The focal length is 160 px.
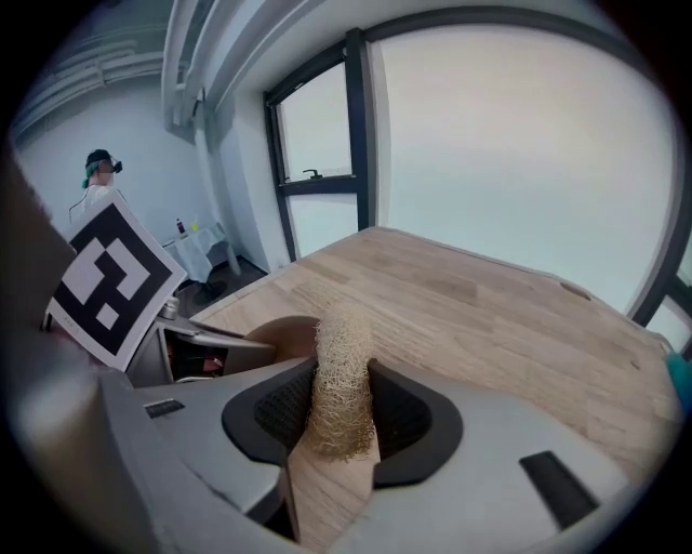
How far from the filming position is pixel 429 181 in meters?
0.66

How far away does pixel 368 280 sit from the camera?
0.983 feet

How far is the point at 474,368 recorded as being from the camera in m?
0.14

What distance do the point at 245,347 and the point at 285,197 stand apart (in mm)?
1505

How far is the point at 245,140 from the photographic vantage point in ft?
3.02

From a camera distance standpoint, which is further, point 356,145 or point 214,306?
point 356,145

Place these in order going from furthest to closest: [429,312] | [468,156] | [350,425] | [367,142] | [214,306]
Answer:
[367,142] → [468,156] → [214,306] → [429,312] → [350,425]

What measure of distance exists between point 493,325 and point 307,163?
4.441 ft

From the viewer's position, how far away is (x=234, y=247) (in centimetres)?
202.8

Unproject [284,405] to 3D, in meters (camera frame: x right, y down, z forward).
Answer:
(-0.031, 0.064, 0.065)

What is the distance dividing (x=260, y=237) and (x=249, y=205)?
0.29 m

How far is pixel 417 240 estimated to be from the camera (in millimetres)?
457

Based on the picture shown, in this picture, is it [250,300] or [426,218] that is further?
[426,218]

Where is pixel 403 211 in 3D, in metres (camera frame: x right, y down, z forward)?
(0.301, -0.346, 0.816)

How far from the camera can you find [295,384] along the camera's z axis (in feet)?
0.24

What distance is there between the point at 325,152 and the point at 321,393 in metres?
1.21

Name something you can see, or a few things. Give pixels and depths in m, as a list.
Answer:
- loofah scrubber (343, 358): 0.094 m

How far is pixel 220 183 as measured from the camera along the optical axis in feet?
4.46
